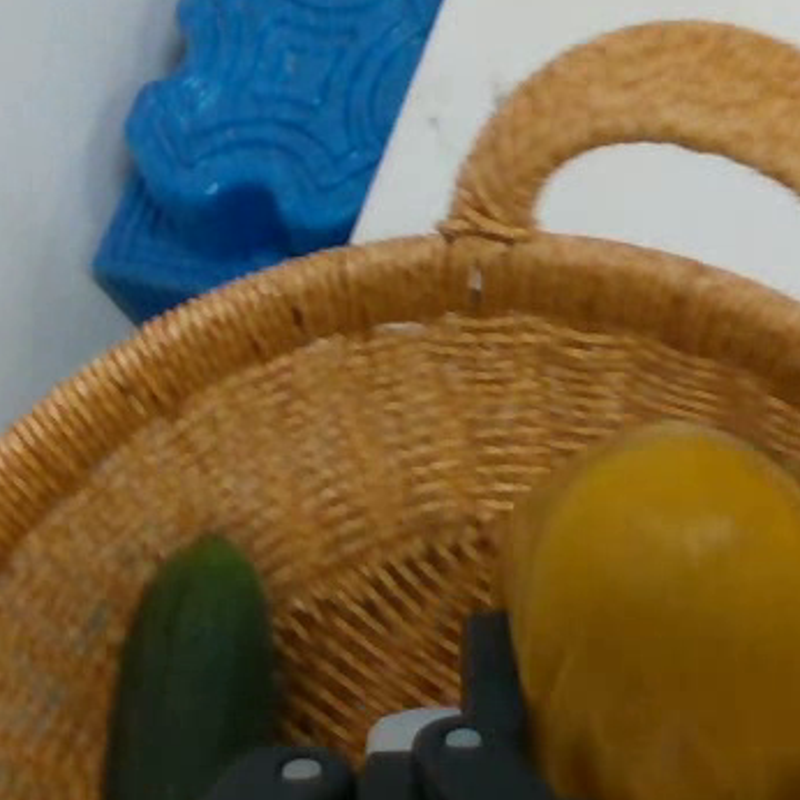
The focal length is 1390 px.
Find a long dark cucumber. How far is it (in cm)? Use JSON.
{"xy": [190, 690], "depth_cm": 31.5}
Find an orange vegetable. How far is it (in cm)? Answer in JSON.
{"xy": [683, 597], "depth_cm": 15.4}
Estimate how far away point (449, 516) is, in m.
0.35
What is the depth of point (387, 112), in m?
0.46
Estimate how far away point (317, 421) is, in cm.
33.5
